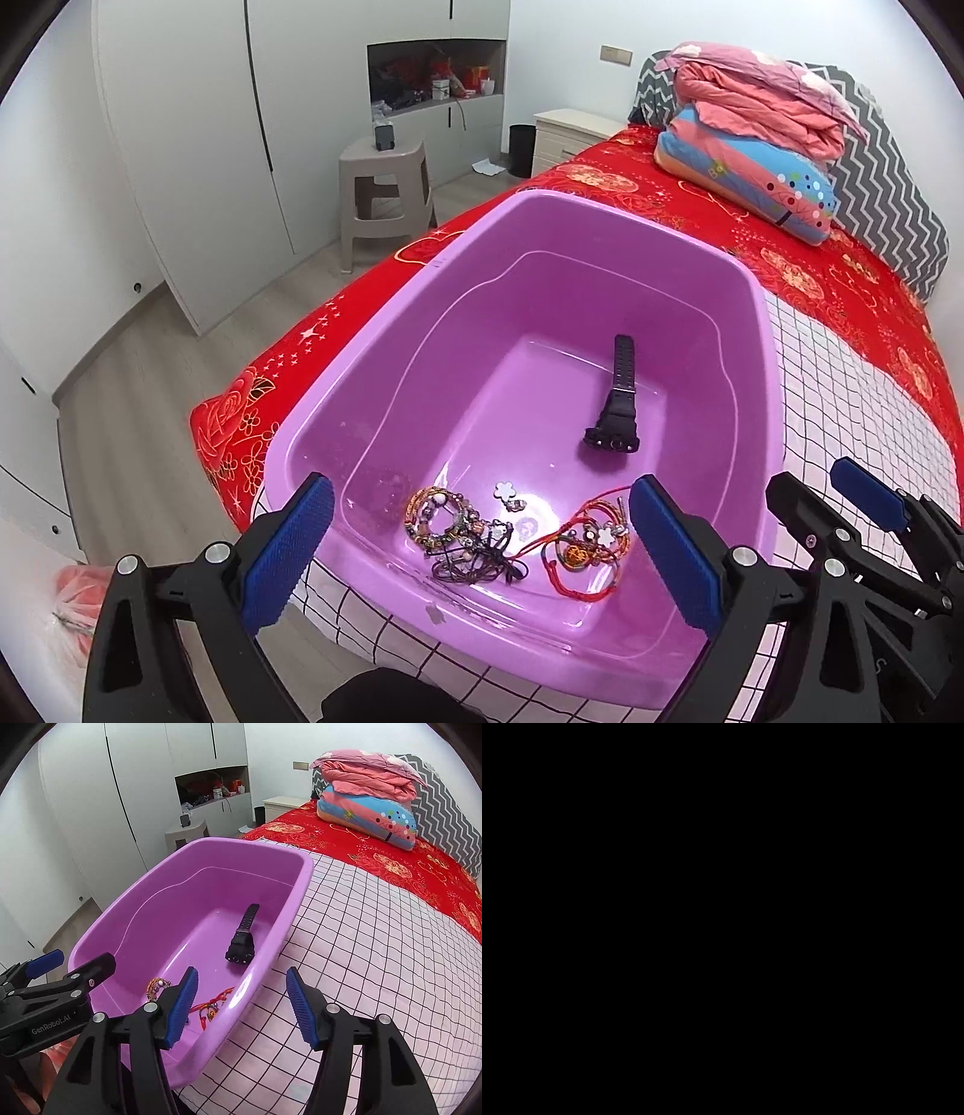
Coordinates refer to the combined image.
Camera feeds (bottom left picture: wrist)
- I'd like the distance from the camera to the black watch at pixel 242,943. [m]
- 0.325 meters
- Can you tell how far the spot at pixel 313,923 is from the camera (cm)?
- 41.0 centimeters
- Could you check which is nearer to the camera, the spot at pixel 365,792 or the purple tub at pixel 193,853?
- the purple tub at pixel 193,853
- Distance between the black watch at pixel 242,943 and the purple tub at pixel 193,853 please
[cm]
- 20.8 centimeters
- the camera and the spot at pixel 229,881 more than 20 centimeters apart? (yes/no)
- yes
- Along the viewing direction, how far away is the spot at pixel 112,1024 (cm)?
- 6.8 centimeters
